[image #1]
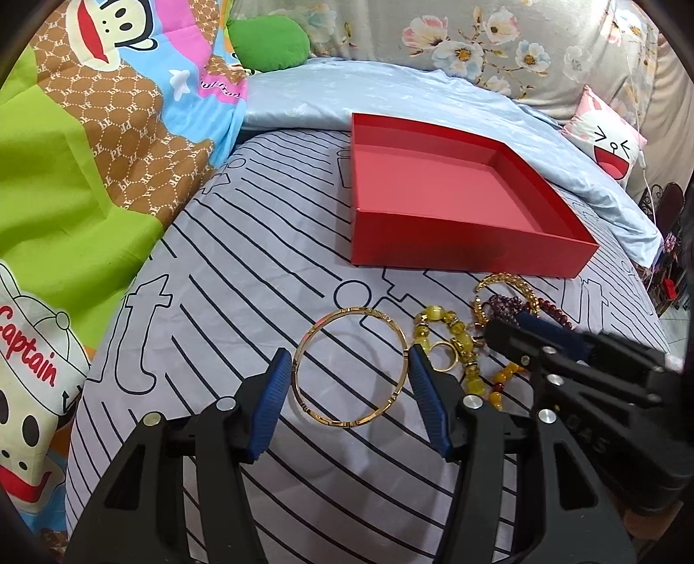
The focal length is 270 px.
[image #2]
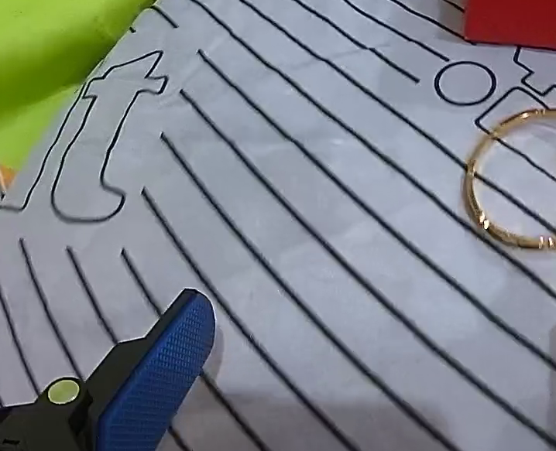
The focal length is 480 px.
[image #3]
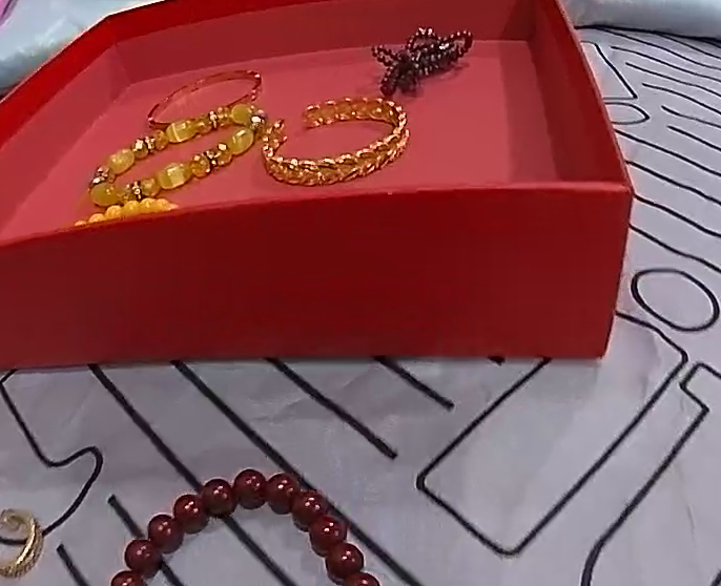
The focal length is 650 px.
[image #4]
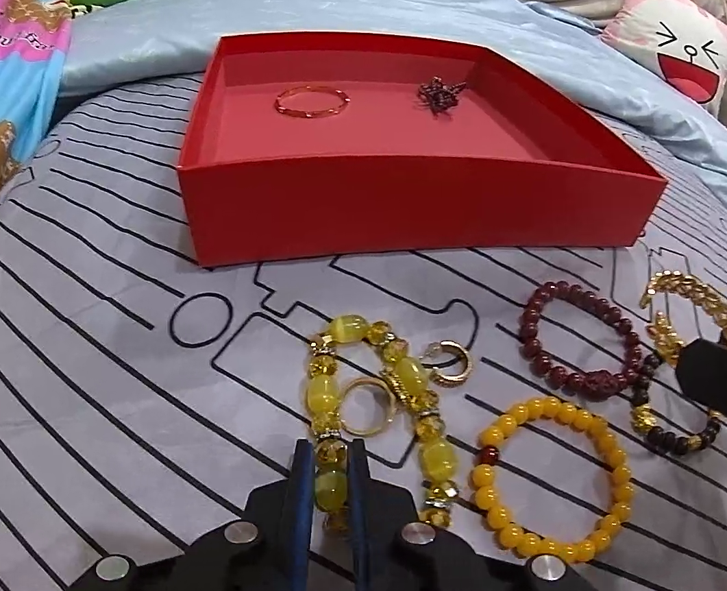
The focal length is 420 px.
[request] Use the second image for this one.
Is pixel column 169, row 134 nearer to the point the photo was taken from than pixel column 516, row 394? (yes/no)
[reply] No.
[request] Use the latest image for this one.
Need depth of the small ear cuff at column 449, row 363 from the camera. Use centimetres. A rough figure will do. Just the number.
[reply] 15
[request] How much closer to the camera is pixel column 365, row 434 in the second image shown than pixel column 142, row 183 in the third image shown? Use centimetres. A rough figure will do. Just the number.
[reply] 13
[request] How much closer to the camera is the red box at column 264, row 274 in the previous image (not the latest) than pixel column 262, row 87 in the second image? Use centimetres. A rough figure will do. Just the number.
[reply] 5
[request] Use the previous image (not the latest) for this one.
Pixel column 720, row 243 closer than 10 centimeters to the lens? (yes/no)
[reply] No.
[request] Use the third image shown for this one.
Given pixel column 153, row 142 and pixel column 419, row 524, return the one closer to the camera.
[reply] pixel column 419, row 524
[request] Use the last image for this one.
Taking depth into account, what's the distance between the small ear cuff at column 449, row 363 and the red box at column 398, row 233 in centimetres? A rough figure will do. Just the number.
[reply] 6
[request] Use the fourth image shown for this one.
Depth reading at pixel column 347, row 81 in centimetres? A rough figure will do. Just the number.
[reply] 34
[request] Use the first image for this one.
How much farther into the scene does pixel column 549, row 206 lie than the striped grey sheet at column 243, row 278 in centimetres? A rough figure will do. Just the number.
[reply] 6
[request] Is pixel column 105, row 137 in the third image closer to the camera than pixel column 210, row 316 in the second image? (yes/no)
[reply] No.
